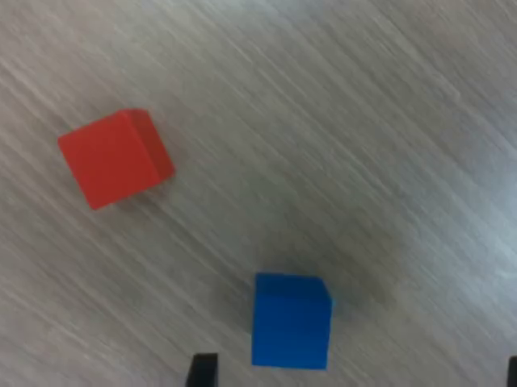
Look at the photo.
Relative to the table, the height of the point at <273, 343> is 2.7cm.
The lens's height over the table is 18.2cm.
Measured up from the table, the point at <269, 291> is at 2.1cm.
